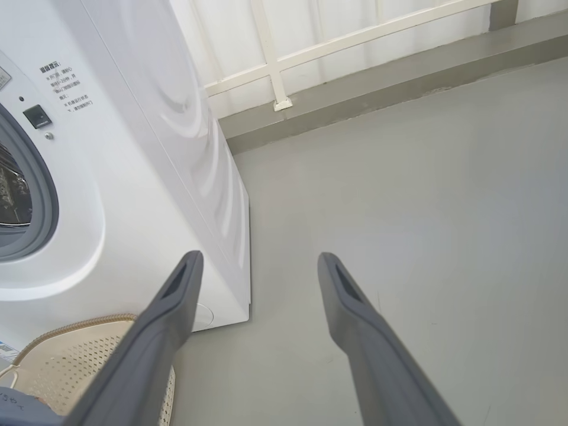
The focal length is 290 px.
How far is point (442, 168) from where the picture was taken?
623 mm

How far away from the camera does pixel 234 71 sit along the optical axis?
87.6 cm

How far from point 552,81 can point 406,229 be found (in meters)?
0.560

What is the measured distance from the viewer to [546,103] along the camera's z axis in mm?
671

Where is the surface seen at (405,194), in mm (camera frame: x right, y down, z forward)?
(237, -36, 600)

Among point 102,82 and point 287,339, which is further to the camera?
point 287,339

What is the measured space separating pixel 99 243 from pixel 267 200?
0.419 metres

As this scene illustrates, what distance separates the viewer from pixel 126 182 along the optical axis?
290 mm

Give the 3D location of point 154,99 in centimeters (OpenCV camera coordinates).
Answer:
(-14.8, -13.1, 31.9)

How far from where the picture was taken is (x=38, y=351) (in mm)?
437

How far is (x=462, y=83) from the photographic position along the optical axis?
0.832 meters

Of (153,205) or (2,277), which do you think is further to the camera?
(2,277)

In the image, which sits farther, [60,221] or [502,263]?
[502,263]

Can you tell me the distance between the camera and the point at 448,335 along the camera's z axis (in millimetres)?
405

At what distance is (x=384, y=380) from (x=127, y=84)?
1.033 feet

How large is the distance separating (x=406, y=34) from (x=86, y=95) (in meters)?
0.985

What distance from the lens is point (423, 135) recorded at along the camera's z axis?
2.339 ft
